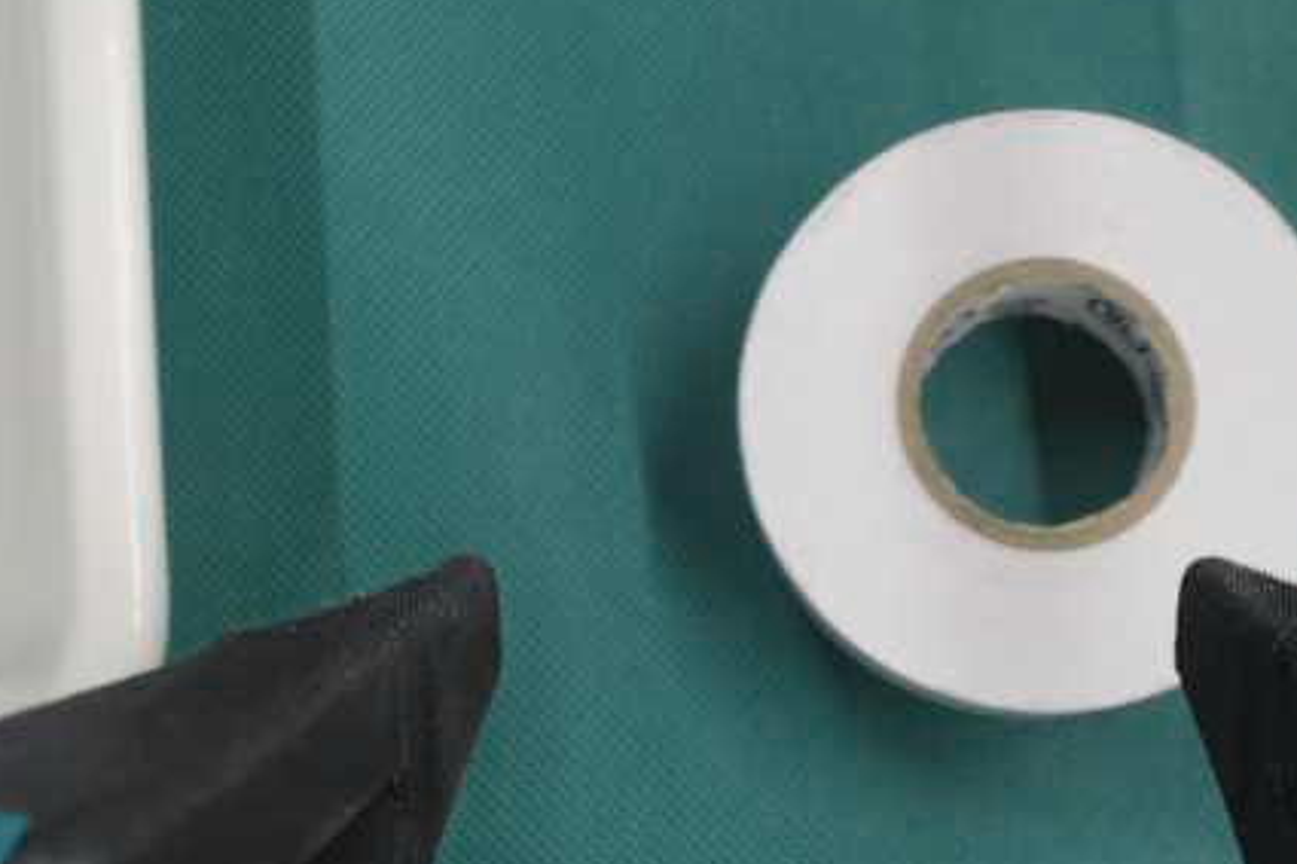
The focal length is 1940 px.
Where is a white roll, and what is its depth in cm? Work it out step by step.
Pixel: (1103, 224)
Opposite edges: (803, 601), (1275, 213)
Span in the image = √((1275 - 803)² + (601 - 213)²) = 611 px
True span ≈ 7.6 cm
Depth = focal length × true span / span in the image = 1940 × 7.6 / 611 = 24.1 cm
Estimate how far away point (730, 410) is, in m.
0.255
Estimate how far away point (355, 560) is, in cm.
25.1
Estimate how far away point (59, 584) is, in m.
0.251
